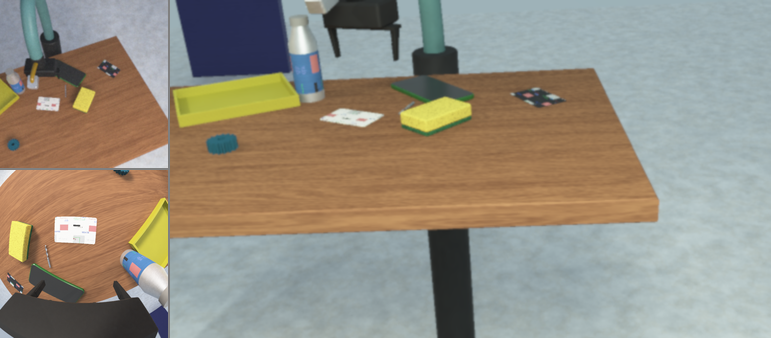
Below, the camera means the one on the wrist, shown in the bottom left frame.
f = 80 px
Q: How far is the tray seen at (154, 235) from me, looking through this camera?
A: 152 millimetres
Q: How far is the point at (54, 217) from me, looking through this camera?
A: 151 millimetres
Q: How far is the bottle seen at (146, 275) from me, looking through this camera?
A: 83 millimetres
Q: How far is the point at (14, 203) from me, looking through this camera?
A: 135 millimetres
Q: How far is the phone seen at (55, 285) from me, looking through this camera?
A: 192 millimetres
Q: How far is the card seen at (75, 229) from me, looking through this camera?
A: 158 millimetres
